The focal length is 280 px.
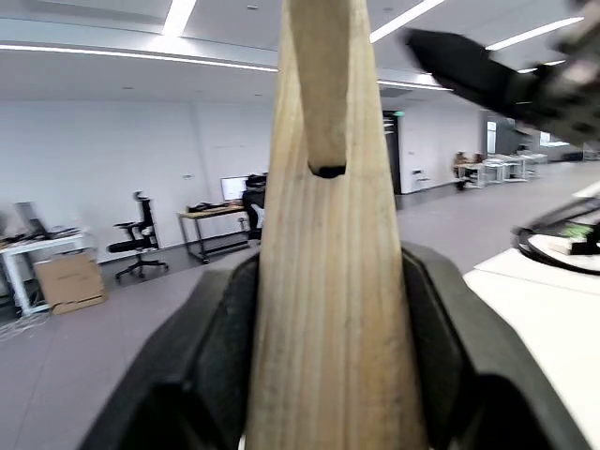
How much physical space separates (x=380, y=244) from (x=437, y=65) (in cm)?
14.5

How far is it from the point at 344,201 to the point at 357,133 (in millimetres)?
27

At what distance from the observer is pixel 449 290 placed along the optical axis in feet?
0.20

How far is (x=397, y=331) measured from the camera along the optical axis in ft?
0.23

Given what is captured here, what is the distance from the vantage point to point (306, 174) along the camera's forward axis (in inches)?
3.51

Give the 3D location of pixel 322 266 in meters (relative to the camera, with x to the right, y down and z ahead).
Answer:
(0.003, 0.007, 0.078)

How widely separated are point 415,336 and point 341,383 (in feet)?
0.07

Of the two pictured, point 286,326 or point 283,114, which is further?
point 283,114

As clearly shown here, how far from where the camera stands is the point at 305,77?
0.221 feet

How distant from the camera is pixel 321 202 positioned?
0.279ft

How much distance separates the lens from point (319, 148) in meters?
0.08

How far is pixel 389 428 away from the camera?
0.209 feet

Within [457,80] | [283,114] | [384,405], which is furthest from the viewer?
[457,80]

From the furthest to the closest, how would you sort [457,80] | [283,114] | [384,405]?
[457,80]
[283,114]
[384,405]

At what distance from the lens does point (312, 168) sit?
88mm

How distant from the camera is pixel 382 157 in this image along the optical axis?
93mm

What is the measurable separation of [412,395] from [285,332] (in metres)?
0.03

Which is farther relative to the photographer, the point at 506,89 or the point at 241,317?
the point at 506,89

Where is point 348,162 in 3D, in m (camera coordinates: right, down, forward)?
(0.012, -0.025, 0.090)

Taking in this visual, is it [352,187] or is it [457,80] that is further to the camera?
[457,80]

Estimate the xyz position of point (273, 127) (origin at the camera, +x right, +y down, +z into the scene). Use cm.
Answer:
(-1.3, -4.0, 10.1)
